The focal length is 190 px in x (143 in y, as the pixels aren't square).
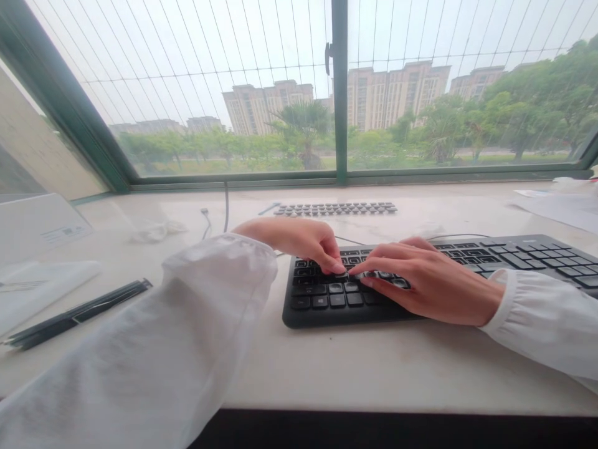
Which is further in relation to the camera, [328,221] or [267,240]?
[328,221]

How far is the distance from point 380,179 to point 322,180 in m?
0.233

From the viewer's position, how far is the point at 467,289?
14.9cm

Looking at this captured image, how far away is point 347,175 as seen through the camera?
735 mm

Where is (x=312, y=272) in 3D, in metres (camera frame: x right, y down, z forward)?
(0.020, 0.085, 0.262)

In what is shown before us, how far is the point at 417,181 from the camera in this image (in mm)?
716

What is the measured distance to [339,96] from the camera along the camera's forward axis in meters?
0.557

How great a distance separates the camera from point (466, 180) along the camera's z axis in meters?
0.689

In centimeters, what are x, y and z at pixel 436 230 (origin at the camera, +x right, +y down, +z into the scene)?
(23.6, 1.3, 29.8)

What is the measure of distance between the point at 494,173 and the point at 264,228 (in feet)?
3.205

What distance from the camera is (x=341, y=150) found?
25.70 inches

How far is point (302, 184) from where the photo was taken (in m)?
0.829

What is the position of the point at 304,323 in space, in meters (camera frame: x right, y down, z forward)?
(0.007, 0.132, 0.197)

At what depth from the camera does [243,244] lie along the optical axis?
176mm

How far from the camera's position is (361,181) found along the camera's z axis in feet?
2.423

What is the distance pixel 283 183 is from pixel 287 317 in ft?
2.571

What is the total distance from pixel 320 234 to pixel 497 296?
187mm

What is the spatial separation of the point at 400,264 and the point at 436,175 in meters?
0.755

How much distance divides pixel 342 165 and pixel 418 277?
0.633 m
